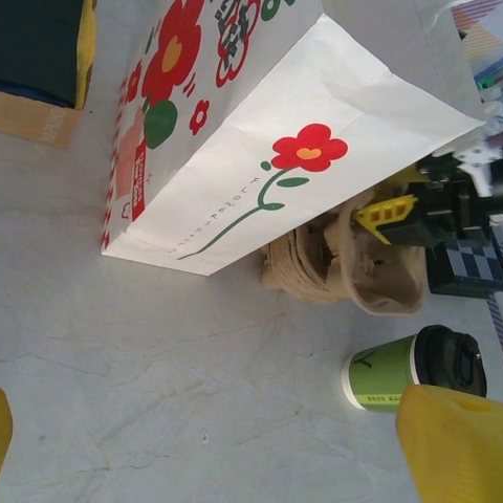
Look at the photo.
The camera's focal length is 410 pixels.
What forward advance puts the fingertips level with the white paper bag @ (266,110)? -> Around 14 cm.
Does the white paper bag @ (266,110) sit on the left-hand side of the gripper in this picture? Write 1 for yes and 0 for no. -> 0
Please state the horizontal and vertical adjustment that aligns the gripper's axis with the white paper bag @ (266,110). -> Right 3 cm, up 5 cm.
